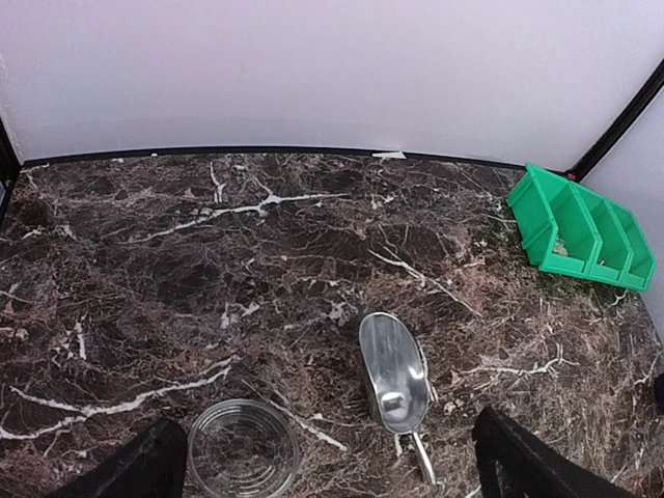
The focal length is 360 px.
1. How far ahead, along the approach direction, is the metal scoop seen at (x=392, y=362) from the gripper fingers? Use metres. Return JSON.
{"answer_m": 0.176}
